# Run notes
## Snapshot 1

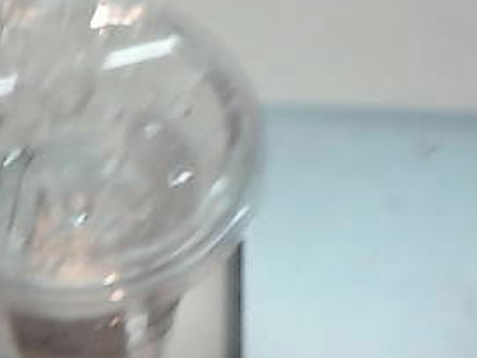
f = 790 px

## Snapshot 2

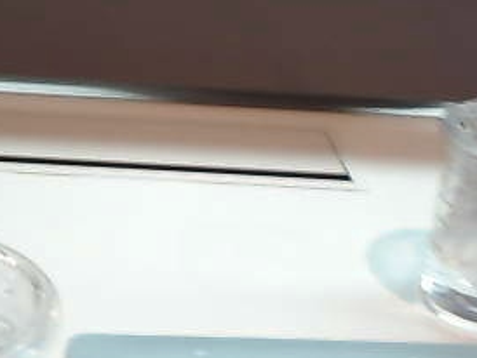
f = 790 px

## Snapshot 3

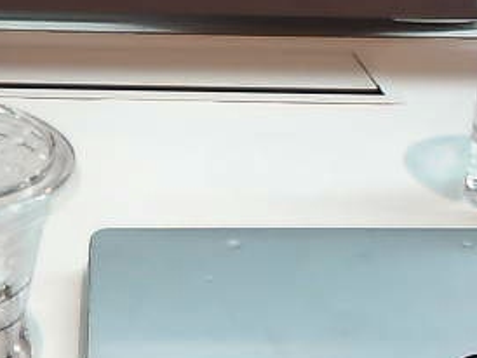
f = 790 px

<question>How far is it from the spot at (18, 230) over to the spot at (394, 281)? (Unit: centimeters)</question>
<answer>19.2 cm.</answer>
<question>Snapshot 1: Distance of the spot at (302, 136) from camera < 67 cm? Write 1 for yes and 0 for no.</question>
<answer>1</answer>
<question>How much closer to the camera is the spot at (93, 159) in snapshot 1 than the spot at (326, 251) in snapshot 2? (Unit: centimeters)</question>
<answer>38.5 cm.</answer>
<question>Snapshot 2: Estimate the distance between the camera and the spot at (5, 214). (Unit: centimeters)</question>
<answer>54.9 cm.</answer>
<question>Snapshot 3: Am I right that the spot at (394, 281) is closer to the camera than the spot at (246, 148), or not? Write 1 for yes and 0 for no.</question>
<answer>1</answer>
